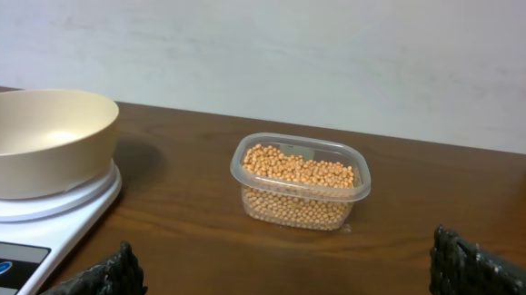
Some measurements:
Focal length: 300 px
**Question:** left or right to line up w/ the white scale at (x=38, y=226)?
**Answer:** Left

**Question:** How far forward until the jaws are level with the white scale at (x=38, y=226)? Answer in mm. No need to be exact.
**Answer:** 157 millimeters

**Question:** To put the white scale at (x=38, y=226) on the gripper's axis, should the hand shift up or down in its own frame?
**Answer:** Down

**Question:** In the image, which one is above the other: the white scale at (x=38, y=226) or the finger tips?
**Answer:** The white scale at (x=38, y=226)

